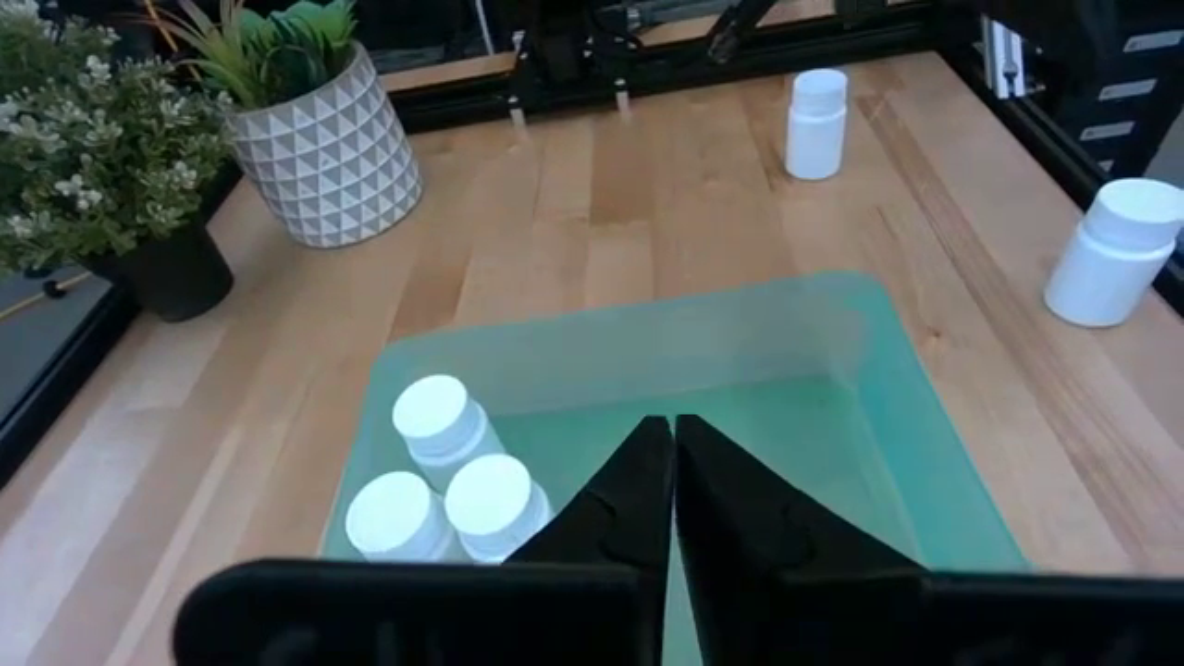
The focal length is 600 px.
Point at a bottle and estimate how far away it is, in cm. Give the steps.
Pixel: (816, 130)
Edges: (812, 177), (821, 70)
Span in pixels = √((821 - 812)² + (177 - 70)²) = 107 px
True span ≈ 7.7 cm
Depth = focal length × true span / span in pixels = 600 × 7.7 / 107 = 43.2 cm
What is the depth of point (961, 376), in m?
0.322
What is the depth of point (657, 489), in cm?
7.5
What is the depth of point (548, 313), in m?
0.414
